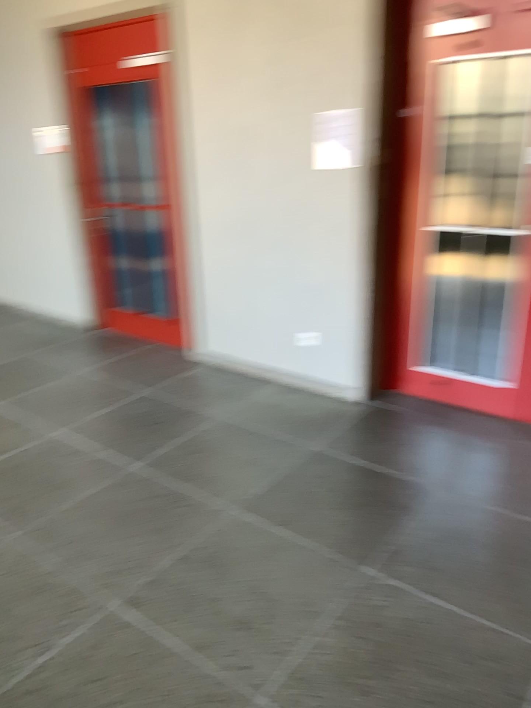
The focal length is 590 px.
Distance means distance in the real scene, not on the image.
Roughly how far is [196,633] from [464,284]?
2408mm

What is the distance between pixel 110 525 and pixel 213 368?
1.82 m

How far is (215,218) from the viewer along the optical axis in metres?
3.87

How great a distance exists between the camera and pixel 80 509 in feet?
8.89

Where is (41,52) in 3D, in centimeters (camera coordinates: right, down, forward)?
(-164, -217, 434)

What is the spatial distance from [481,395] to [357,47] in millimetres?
2109

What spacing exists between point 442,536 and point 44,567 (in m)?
1.62

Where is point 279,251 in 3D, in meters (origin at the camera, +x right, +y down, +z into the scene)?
(0.10, -0.61, 3.82)

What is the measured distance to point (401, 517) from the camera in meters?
2.58

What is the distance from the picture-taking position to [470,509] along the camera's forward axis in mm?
2611

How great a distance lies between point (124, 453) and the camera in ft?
10.4

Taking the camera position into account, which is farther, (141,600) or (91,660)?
(141,600)

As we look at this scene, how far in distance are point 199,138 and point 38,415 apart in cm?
202

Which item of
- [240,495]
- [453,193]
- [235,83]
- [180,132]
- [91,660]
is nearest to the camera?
[91,660]

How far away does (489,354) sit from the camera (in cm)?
340

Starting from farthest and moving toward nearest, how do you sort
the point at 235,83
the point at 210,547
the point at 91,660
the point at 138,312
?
the point at 138,312 > the point at 235,83 > the point at 210,547 > the point at 91,660

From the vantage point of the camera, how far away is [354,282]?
12.0ft

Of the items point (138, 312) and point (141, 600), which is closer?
point (141, 600)

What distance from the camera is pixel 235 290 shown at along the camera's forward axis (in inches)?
158

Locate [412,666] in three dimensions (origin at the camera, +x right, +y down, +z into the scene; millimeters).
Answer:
(465, 1009, 1853)

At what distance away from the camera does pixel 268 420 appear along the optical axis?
3502 mm

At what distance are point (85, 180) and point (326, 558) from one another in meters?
3.46

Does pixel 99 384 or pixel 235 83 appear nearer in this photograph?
pixel 235 83
